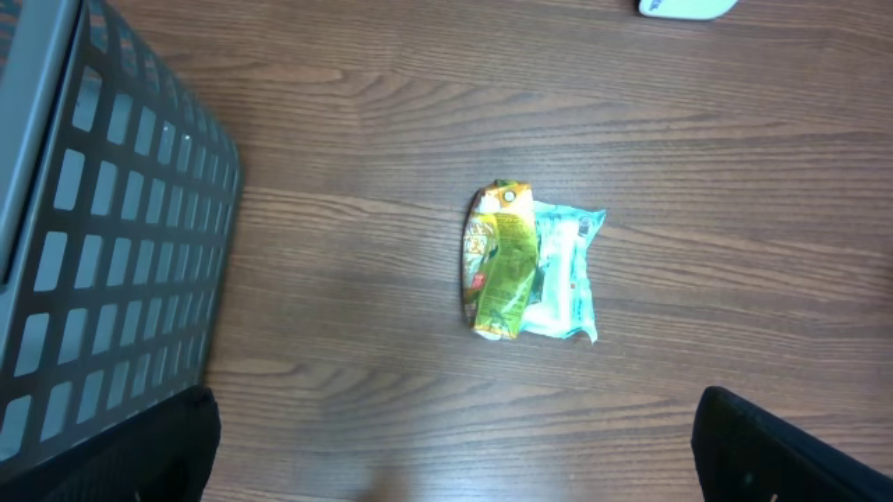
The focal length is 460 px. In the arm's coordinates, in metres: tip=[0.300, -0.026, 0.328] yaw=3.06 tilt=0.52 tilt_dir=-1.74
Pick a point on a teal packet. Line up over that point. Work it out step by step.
Teal packet: at (560, 313)
Going straight down, the gripper lands at: (427, 310)
Error right in the picture: about 0.116 m
Error up in the picture: about 0.001 m
Picture right, in the arm's axes = (cos(yaw), sin(yaw)) = (cos(3.06), sin(3.06)) = (-0.997, 0.082)
Picture up, in the arm's axes = (-sin(yaw), cos(yaw)) = (-0.082, -0.997)
Move = error right * picture right + error up * picture up = 0.116 * (-0.997, 0.082) + 0.001 * (-0.082, -0.997) = (-0.116, 0.009) m
Goal = tip + move = (0.300, -0.026) + (-0.116, 0.009) = (0.184, -0.017) m
Length of the move = sqrt((-0.116)^2 + 0.009^2) = 0.116 m
Lined up already (within 0.02 m)? 0.116 >= 0.02, so no
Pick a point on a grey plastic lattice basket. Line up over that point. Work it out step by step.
Grey plastic lattice basket: at (122, 169)
Going straight down, the gripper lands at: (427, 310)
Error right in the picture: about -0.160 m
Error up in the picture: about 0.082 m
Picture right, in the arm's axes = (cos(yaw), sin(yaw)) = (cos(3.06), sin(3.06)) = (-0.997, 0.082)
Picture up, in the arm's axes = (-sin(yaw), cos(yaw)) = (-0.082, -0.997)
Move = error right * picture right + error up * picture up = -0.160 * (-0.997, 0.082) + 0.082 * (-0.082, -0.997) = (0.153, -0.095) m
Goal = tip + move = (0.300, -0.026) + (0.153, -0.095) = (0.453, -0.121) m
Length of the move = sqrt(0.153^2 + (-0.095)^2) = 0.180 m
Lined up already (within 0.02 m)? 0.180 >= 0.02, so no
